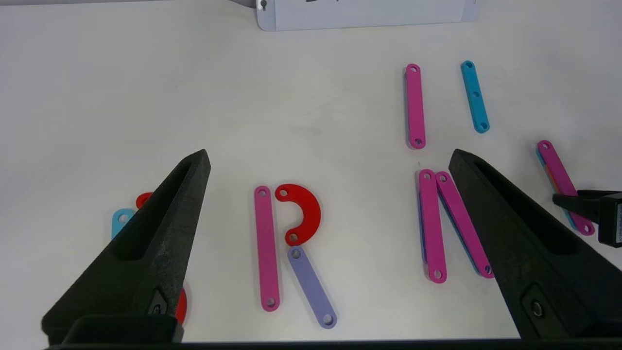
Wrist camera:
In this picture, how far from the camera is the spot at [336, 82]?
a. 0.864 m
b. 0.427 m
b.
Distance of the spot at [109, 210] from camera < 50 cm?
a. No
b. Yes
b.
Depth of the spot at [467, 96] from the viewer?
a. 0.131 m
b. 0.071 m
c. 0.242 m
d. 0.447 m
d.
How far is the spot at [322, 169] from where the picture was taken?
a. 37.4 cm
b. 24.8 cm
a.
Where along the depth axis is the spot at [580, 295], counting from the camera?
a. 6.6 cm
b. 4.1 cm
a.
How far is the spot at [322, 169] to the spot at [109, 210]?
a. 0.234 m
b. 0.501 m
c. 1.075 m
a.
